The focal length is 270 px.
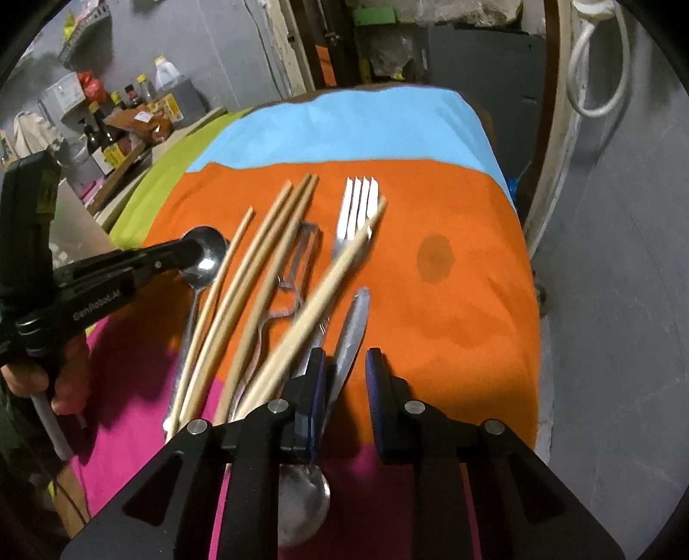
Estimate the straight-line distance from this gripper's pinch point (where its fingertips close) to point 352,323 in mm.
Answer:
20

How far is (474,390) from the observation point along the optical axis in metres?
0.101

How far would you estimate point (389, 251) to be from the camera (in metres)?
0.154

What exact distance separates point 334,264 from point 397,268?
0.117 ft

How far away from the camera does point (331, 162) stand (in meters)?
0.214

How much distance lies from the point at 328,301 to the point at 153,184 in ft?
1.154

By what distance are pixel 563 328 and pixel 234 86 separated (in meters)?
1.241

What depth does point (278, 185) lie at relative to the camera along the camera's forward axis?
8.48 inches

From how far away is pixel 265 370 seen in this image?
11.5 centimetres

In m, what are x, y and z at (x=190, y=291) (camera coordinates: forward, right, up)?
(0.173, -0.112, -0.003)

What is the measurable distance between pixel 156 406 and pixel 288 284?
120mm

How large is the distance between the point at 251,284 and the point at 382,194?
10.8cm

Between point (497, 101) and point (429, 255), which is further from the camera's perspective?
point (497, 101)

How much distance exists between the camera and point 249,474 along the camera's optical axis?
1.93 inches

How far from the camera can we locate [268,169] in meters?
0.234

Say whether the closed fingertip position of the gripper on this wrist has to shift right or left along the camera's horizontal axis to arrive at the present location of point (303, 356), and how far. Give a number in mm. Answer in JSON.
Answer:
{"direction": "left", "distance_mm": 20}

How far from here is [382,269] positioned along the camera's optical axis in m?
0.149

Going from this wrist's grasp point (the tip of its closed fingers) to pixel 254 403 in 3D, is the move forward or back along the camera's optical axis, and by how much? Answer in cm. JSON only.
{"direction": "back", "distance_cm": 2.3}

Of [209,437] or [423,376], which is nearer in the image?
[209,437]

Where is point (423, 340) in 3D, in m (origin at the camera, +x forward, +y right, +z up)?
(0.121, 0.039, -0.025)

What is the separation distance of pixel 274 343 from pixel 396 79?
1784 millimetres

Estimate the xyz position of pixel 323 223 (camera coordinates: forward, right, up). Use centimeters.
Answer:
(17.9, -1.3, 4.5)

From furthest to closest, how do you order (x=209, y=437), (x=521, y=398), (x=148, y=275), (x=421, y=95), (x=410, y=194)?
1. (x=421, y=95)
2. (x=410, y=194)
3. (x=148, y=275)
4. (x=521, y=398)
5. (x=209, y=437)

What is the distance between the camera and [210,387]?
127 millimetres

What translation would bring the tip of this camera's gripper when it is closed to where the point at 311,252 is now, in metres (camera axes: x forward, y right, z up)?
(0.037, -0.020, 0.059)

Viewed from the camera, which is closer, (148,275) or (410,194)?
(148,275)

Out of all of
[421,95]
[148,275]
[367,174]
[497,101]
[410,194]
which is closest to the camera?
[148,275]
